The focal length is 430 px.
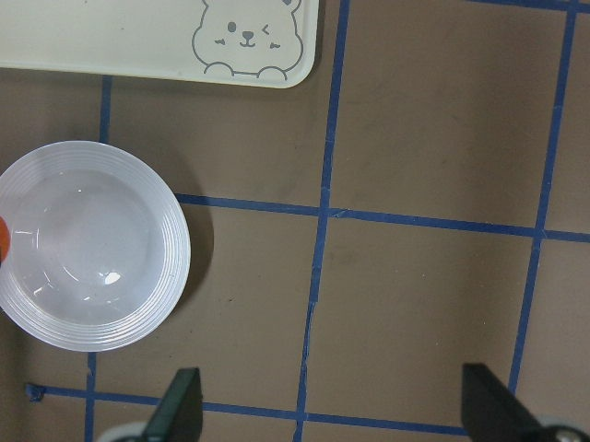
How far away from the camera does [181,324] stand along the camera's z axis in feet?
1.60

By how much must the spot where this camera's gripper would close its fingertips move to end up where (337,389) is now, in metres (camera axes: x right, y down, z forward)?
(0.035, 0.136, 0.333)

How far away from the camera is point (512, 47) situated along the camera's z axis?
450mm

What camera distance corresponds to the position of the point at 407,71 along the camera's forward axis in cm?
45.4

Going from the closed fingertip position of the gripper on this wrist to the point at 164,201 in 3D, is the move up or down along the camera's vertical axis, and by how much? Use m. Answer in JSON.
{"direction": "up", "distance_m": 0.078}

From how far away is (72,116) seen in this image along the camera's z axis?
46.4 cm

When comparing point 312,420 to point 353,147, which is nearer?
point 353,147

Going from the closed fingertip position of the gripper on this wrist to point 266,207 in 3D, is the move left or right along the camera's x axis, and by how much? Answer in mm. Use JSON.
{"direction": "left", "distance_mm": 45}

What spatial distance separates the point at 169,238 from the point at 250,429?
0.24 m

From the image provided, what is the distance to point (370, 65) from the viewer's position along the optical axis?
0.45 meters

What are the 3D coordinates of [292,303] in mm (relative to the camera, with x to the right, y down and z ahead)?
(-5, 93, 483)

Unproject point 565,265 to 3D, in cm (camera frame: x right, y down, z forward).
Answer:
(29.8, 5.0, 47.5)

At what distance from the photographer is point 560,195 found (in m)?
0.47

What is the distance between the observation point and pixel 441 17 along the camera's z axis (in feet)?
1.47

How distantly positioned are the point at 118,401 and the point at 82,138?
30.4 cm

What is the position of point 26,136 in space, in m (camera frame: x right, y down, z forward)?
(-0.296, -0.092, 0.467)

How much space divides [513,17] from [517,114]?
0.10 m

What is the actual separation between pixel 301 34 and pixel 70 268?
35.8 centimetres

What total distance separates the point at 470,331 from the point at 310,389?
194mm

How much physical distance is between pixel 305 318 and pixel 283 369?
66 millimetres

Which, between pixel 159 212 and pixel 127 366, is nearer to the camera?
pixel 159 212

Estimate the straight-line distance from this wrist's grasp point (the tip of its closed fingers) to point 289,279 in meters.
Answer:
0.32

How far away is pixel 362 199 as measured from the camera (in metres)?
0.47

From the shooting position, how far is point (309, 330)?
48.6cm
